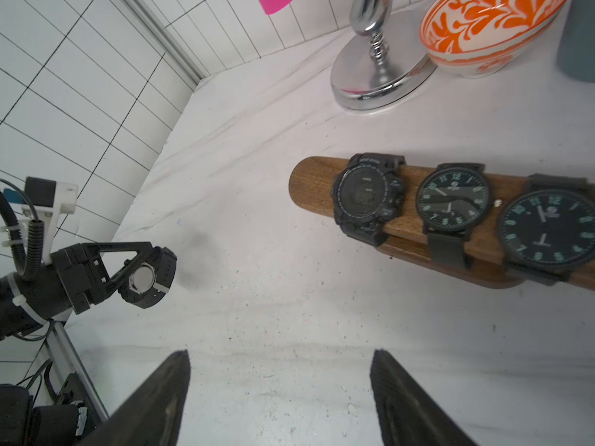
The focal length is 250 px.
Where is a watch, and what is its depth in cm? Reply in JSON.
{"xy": [369, 186], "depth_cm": 18.7}
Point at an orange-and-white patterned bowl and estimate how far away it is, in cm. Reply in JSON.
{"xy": [476, 34], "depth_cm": 28.1}
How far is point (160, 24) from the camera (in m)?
0.67
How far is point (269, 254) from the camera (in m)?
0.34
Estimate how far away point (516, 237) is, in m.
0.14
